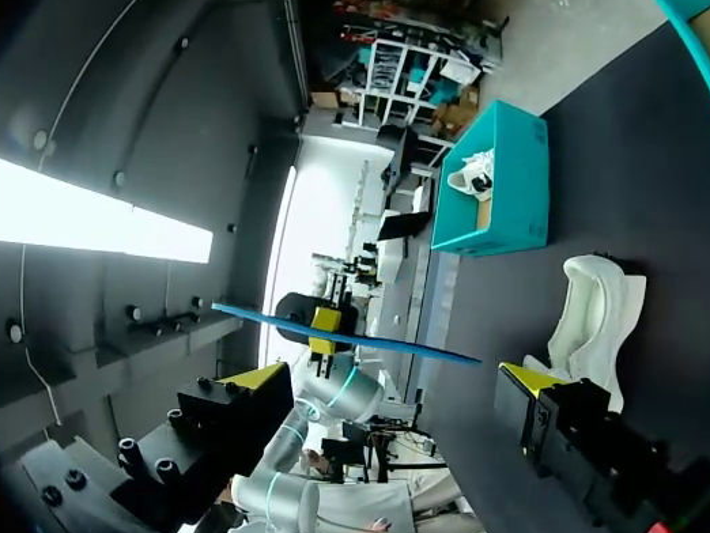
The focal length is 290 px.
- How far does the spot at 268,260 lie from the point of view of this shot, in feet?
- I'd estimate 16.0 ft.
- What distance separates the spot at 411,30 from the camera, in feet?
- About 7.6 ft.
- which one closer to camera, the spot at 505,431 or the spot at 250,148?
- The closer one is the spot at 505,431.
